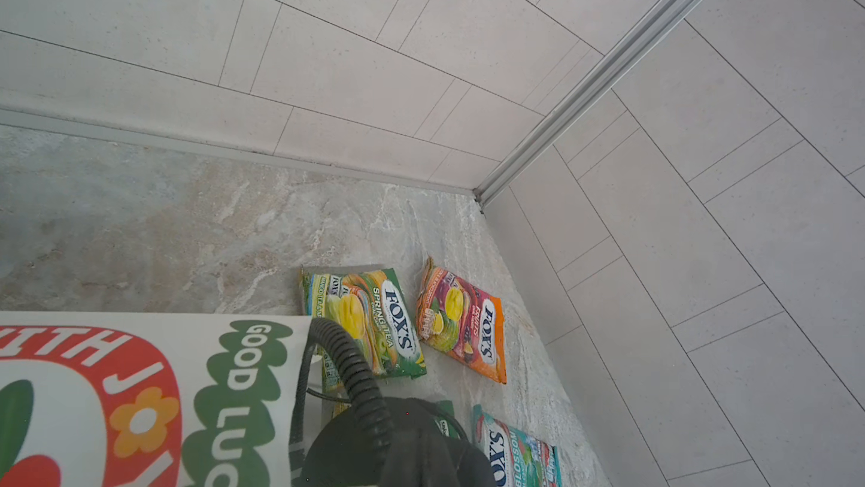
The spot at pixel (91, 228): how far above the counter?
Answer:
around 0.0 centimeters
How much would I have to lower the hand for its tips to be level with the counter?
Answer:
around 32.2 centimeters
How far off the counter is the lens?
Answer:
around 40.9 centimeters
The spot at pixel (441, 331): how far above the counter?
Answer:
around 2.9 centimeters
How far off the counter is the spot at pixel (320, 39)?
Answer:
around 16.9 centimeters
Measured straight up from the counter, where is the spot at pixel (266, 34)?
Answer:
around 15.0 centimeters
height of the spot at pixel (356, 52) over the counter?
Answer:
around 16.9 centimeters
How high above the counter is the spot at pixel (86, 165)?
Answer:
around 0.0 centimeters
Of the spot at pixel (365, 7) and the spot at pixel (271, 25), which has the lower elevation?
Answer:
the spot at pixel (271, 25)
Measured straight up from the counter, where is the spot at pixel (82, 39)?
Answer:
around 8.3 centimeters
